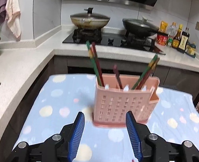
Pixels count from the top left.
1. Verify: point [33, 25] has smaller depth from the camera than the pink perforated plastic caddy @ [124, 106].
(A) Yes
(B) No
B
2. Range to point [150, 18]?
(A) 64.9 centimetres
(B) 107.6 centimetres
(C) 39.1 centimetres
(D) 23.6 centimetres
B
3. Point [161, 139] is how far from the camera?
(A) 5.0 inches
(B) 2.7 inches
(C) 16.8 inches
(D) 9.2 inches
B
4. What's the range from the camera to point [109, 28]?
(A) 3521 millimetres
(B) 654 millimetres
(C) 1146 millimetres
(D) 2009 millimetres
C
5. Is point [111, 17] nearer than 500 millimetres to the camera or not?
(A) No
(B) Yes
A
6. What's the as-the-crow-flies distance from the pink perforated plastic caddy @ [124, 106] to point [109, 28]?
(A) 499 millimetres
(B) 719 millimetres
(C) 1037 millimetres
C
